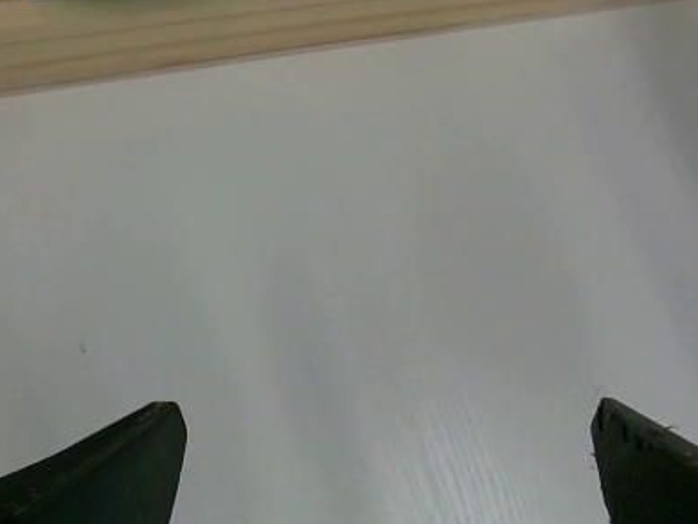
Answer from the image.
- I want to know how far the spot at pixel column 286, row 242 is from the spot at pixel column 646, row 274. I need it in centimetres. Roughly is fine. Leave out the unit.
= 23
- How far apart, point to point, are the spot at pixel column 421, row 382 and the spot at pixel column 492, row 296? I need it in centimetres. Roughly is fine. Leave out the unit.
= 7
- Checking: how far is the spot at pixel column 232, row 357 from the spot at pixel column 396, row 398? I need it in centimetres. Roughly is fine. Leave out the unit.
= 9
